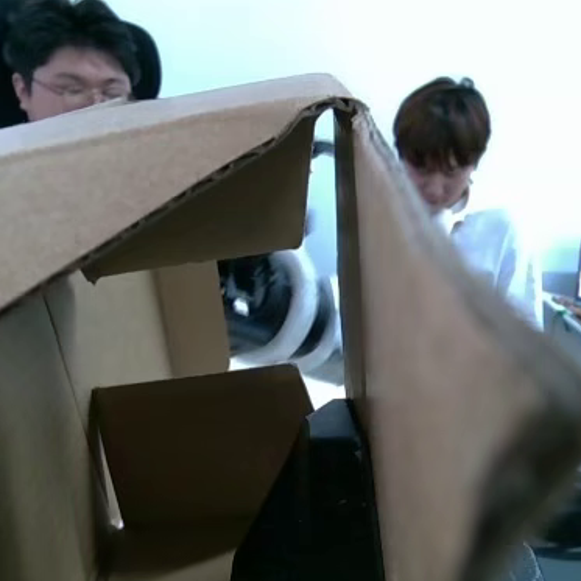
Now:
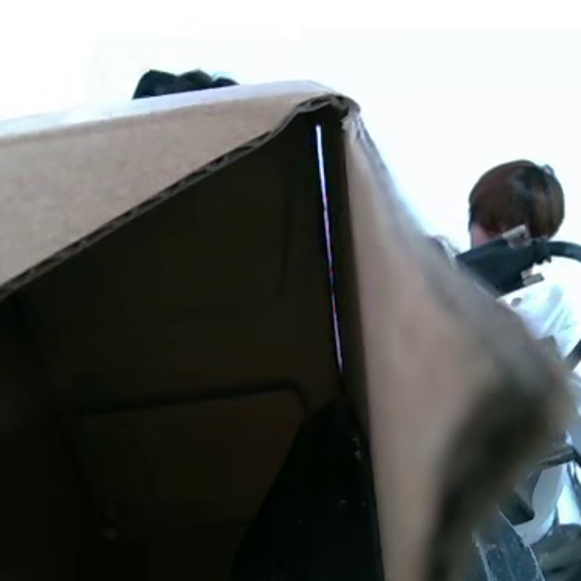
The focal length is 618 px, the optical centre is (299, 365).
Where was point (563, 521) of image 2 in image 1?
hidden
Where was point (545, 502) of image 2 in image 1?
hidden
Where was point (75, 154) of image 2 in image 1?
on the gripper
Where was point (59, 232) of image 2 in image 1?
on the gripper
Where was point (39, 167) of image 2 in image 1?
on the gripper
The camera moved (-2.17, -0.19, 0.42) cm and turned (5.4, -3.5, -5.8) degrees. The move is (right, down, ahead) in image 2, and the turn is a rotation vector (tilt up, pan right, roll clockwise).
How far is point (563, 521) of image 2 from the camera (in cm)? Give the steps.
In image 1: hidden, so can't triangulate
Estimated depth ≈ 30.0 cm
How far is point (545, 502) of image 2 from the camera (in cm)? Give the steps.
In image 1: hidden, so can't triangulate
Estimated depth ≈ 29.5 cm
